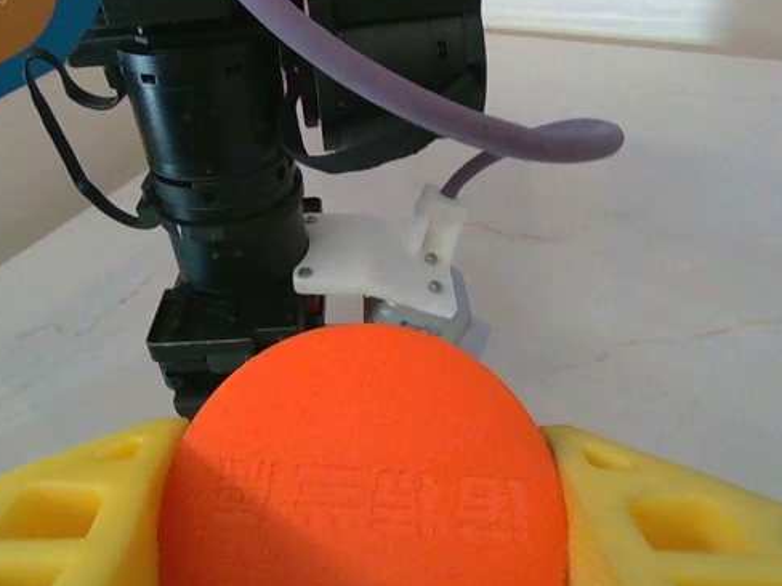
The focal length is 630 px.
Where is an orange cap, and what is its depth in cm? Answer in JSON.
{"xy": [366, 474], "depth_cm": 7.5}
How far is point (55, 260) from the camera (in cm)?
62.3
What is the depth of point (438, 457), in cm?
7.6
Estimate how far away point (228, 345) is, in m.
0.240
